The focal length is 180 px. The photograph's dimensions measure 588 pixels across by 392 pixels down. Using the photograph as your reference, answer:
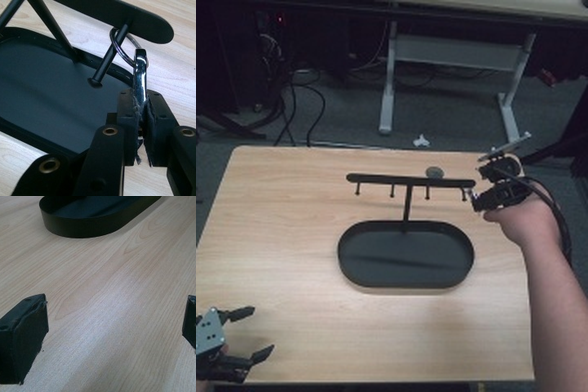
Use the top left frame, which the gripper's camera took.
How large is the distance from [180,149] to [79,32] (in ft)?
0.935

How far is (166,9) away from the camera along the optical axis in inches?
11.50

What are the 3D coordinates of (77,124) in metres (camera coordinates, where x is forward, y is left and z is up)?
(0.284, 0.031, -0.041)

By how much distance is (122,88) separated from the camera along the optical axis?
11.07 inches

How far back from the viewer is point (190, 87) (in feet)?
0.873

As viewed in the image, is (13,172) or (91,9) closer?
(91,9)

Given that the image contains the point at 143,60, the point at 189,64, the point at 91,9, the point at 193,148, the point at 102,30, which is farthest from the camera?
the point at 102,30

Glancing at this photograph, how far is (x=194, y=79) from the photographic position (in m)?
0.267

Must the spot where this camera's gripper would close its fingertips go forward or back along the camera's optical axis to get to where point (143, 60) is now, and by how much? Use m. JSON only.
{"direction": "back", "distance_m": 0.025}

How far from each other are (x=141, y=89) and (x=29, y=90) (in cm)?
25.4

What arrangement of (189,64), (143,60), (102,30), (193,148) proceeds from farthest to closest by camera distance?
(102,30), (189,64), (143,60), (193,148)

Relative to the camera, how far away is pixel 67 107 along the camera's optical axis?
0.291 m

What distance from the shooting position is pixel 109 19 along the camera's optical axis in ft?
0.352

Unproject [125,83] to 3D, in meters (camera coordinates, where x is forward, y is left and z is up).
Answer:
(0.281, -0.044, 0.023)

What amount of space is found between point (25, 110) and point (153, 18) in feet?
0.864

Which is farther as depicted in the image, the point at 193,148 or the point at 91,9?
the point at 91,9

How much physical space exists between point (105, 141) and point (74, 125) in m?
0.220

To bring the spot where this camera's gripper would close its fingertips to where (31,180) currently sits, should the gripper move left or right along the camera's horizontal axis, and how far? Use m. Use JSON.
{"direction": "left", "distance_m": 0.045}

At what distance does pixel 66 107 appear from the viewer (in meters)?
0.291

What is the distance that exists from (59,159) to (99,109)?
21.8 centimetres

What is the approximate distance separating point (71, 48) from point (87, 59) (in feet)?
0.130

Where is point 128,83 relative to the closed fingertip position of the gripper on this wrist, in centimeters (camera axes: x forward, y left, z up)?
(17.0, -2.4, 2.9)

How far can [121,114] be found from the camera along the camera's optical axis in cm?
8.1

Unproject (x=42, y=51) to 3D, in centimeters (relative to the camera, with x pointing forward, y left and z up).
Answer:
(31.2, 9.2, 7.7)

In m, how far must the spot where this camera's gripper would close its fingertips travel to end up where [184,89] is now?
0.194

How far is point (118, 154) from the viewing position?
6.1 centimetres

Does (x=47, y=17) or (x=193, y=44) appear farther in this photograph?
(x=193, y=44)
